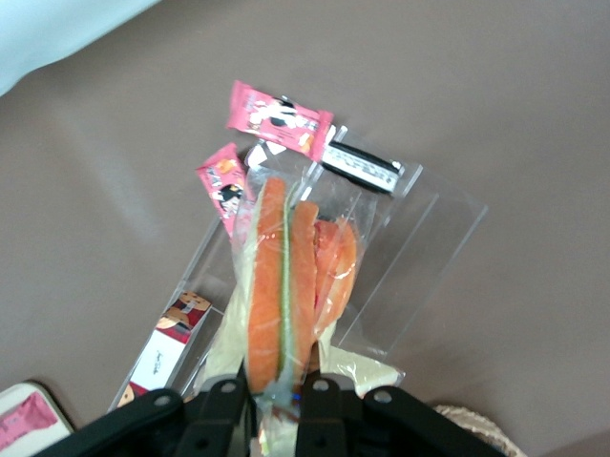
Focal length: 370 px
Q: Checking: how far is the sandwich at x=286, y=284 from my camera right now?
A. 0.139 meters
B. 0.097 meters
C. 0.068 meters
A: A
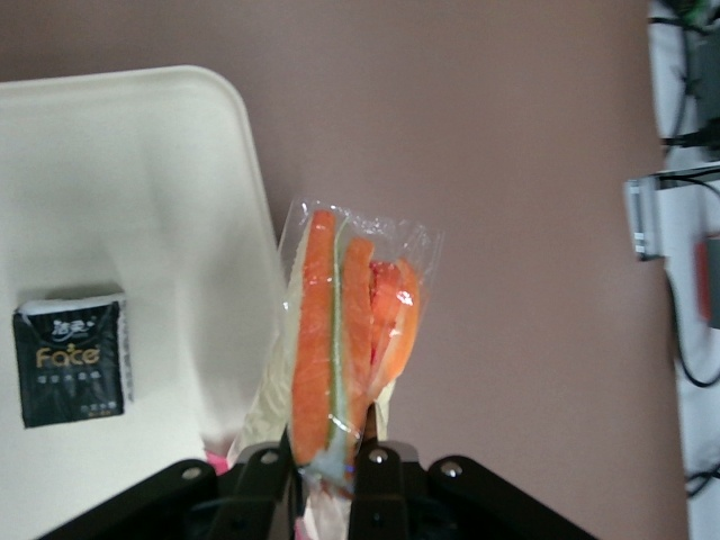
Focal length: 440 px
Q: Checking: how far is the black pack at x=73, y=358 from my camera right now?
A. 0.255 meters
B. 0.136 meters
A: A
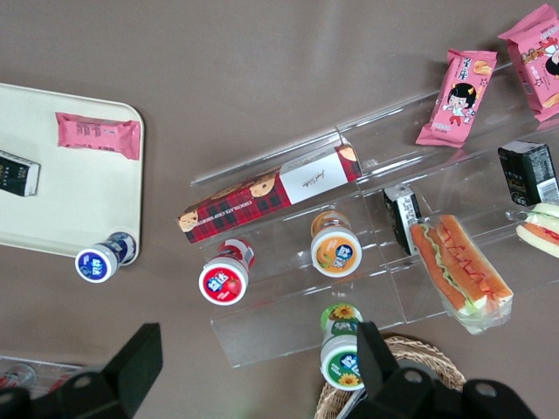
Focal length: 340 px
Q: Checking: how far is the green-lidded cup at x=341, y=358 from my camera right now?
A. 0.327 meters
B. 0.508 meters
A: A
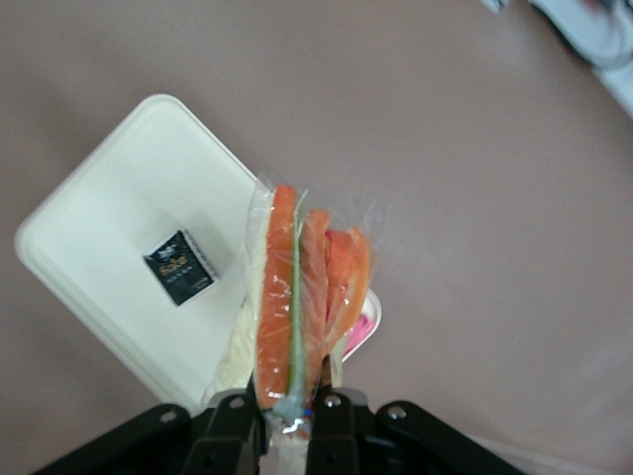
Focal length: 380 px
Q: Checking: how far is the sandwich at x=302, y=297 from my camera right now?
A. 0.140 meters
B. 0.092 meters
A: A
